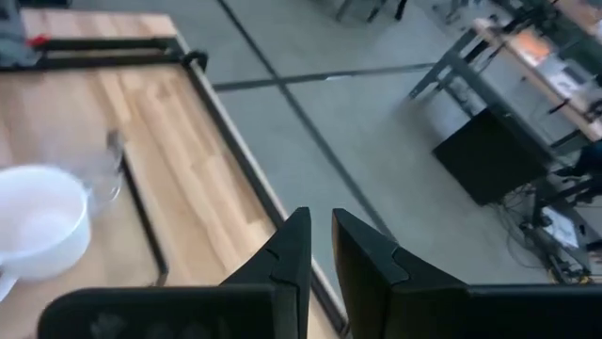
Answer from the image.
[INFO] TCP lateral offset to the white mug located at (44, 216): 259mm left
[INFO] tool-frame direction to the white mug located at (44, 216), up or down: down
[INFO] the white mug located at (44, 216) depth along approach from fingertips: 164mm
